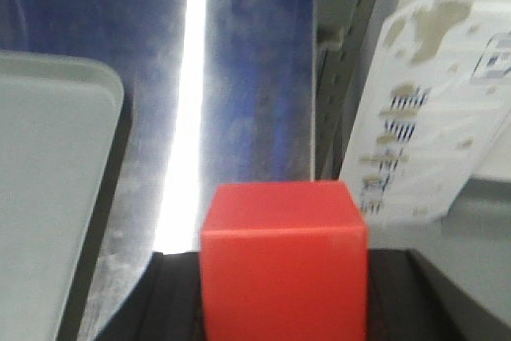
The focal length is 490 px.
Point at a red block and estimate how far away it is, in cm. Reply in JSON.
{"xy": [285, 251], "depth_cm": 9.7}
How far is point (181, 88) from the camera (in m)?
0.366
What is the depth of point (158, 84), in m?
0.365
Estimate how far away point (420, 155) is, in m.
1.014
